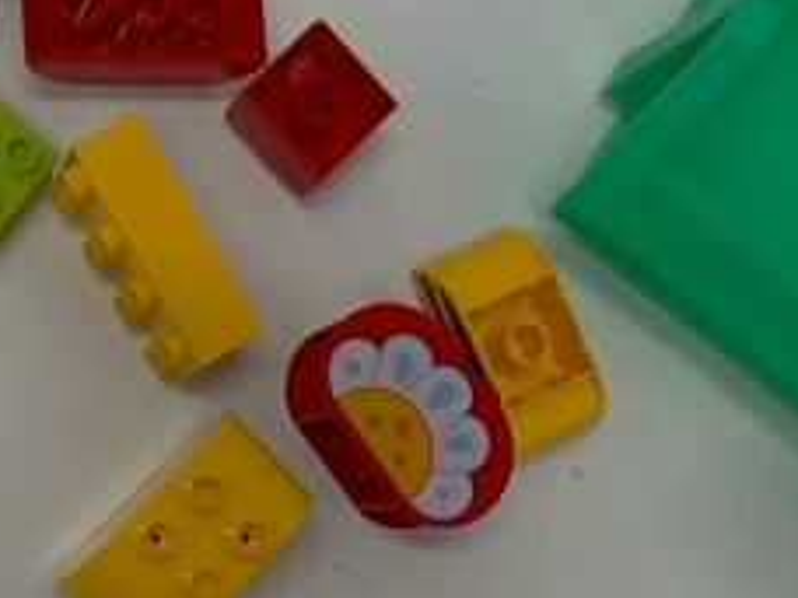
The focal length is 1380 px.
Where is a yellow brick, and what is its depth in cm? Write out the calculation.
Location: (187, 299)
Edge pixels: (87, 141), (215, 358)
Span in pixels = sqrt((215 - 87)^2 + (358 - 141)^2) = 252 px
True span: about 6.2 cm
Distance from the camera = focal length * true span / span in pixels = 1380 * 6.2 / 252 = 34.0 cm
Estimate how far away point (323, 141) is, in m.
0.367
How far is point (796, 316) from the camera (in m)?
0.373
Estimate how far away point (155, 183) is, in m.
0.339
